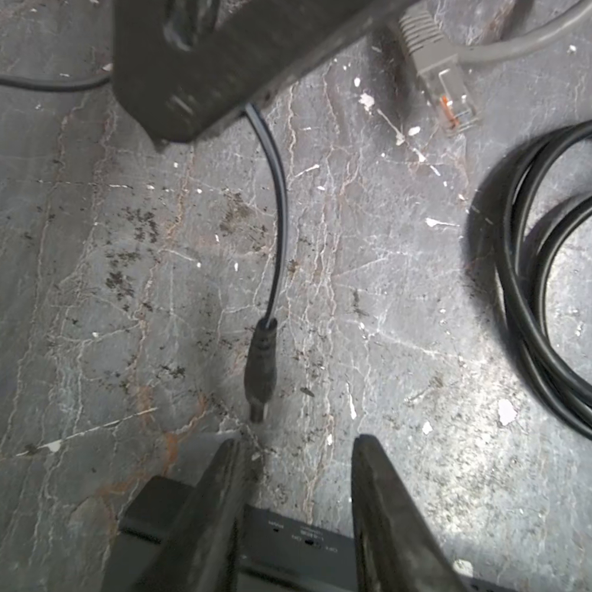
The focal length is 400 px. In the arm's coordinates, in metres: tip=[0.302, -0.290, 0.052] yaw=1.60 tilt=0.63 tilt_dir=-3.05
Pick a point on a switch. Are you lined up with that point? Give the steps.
Switch: pixel (299, 542)
Where the gripper would land if lowered straight down: (298, 421)
Gap right in the picture ≈ 0.001 m
Gap up in the picture ≈ -0.030 m
Picture right, in the arm's axes = (cos(yaw), sin(yaw)) = (cos(1.60), sin(1.60)) = (-0.029, 1.000)
Picture up, in the arm's axes = (-sin(yaw), cos(yaw)) = (-1.000, -0.029)
Move = gap right * picture right + gap up * picture up = 0.001 * (-0.029, 1.000) + (-0.030) * (-1.000, -0.029) = (0.030, 0.002) m
Target = tip + move = (0.302, -0.290) + (0.030, 0.002) = (0.332, -0.288) m
Length of the move = sqrt(0.030^2 + 0.002^2) = 0.030 m
Lined up (within 0.02 m)? 0.030 >= 0.02, so no
